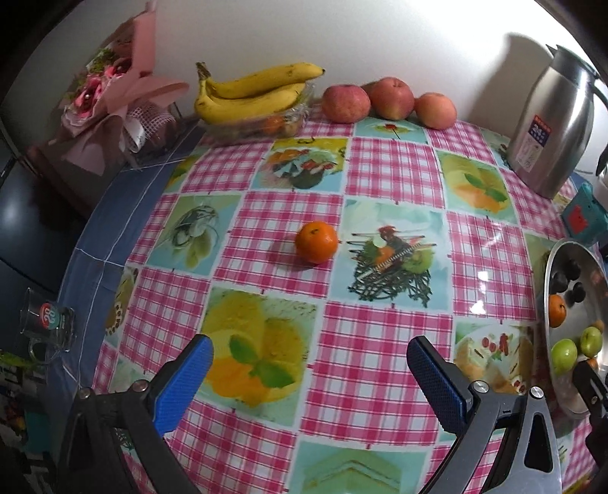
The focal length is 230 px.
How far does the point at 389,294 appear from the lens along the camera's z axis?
20.6 centimetres

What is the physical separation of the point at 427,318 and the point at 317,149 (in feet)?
0.854

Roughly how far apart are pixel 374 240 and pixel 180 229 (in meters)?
0.247

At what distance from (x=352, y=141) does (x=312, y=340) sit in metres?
0.276

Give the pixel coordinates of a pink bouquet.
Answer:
[114,95]

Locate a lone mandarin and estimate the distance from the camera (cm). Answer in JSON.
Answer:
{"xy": [316, 242], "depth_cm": 20.5}

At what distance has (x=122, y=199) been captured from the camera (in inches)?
13.77

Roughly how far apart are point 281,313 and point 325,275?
5.5 cm

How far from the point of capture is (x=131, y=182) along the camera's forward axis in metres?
0.369

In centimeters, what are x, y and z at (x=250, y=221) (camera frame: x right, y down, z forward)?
(-6.7, -5.4, 26.5)

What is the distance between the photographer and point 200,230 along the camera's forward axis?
0.272m

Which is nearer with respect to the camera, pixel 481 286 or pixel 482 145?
pixel 481 286

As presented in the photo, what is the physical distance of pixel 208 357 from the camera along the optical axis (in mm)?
99

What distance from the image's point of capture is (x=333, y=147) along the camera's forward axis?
300 millimetres

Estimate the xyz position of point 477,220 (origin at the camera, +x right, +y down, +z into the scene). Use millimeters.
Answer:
(204, -56, 223)

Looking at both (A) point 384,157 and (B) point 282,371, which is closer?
(B) point 282,371

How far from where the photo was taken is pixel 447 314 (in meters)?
0.188

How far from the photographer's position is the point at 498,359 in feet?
0.521

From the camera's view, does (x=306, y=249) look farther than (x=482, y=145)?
No

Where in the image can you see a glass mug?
(49,327)
